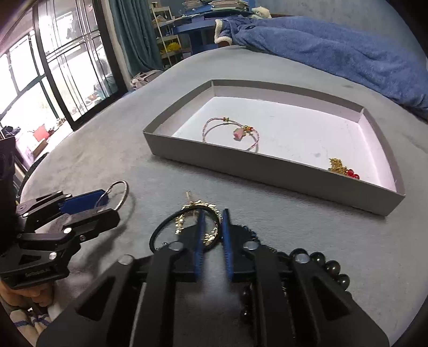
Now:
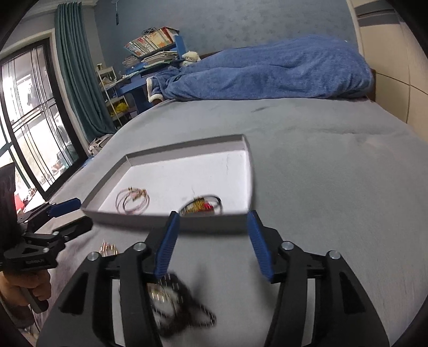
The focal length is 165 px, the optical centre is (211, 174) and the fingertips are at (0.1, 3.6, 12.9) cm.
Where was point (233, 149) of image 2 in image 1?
[347, 117]
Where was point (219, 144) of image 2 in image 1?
[335, 105]
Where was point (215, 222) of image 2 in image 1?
[368, 195]
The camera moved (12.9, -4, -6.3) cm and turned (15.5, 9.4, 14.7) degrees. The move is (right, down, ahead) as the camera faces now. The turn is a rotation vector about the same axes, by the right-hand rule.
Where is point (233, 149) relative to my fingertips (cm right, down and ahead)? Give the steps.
Same point in image 1: (347, 117)
Lens distortion: too large to triangulate
Depth ≈ 32.0 cm
Right of the camera ≈ 4.2 cm
Down from the camera ≈ -5.0 cm
Offset = (right, down, depth) - fingertips = (4.2, -5.0, 32.0) - (0.1, 3.6, 12.9) = (4.1, -8.6, 19.1) cm
Between the fingers? no
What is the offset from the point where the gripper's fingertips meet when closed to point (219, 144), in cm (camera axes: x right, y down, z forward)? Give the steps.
Same point in image 1: (335, 105)
Lens distortion: too large to triangulate
Depth ≈ 32.0 cm
Right of the camera ≈ 1.5 cm
Down from the camera ≈ -6.1 cm
Offset = (right, down, depth) - fingertips = (1.5, -6.1, 32.0) - (0.1, 3.6, 12.9) = (1.4, -9.7, 19.1) cm
Between the fingers? no
